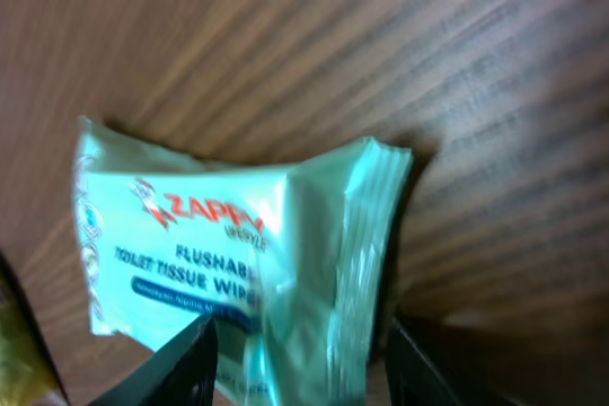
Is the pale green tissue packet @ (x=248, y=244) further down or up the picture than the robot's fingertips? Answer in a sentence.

The pale green tissue packet @ (x=248, y=244) is further up in the picture.

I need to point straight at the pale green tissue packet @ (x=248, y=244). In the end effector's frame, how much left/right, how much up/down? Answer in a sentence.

The sideways and vertical offset from the gripper's axis to the pale green tissue packet @ (x=248, y=244) is 0.013 m left and 0.023 m up.

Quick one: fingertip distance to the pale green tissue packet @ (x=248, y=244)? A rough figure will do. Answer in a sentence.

Right now, the pale green tissue packet @ (x=248, y=244) is 1 inch from the gripper tips.

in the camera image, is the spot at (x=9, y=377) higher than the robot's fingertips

No.

